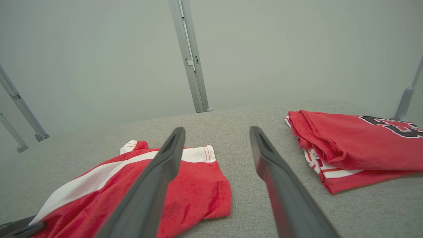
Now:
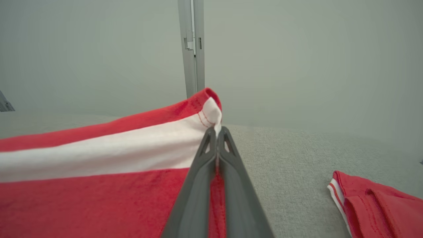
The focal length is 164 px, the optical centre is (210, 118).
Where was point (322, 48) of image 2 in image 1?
[285, 46]
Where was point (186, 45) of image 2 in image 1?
[187, 63]
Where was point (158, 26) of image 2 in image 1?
[165, 54]
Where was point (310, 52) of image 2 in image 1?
[277, 50]
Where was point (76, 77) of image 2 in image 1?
[105, 103]
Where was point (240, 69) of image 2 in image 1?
[229, 72]
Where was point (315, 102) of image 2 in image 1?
[292, 86]
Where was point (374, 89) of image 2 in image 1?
[333, 67]
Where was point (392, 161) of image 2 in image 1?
[333, 105]
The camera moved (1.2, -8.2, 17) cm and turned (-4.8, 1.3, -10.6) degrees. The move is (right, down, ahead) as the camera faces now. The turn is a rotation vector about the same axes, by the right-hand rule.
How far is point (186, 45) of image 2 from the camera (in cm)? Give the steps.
In image 1: (187, 63)
Lens distortion: small
Without the rotation = (187, 63) rotated by (4.8, -1.3, 10.6) degrees = (195, 43)
Disparity in x = 195 - 186 = 9 px, too small to triangulate
Depth by eye ≈ 53.6 cm
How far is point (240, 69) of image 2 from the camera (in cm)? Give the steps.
In image 1: (229, 72)
Lens distortion: small
Without the rotation = (229, 72) rotated by (4.8, -1.3, 10.6) degrees = (235, 61)
Disparity in y = 61 - 69 = -8 px, too small to triangulate
Depth by eye ≈ 55.5 cm
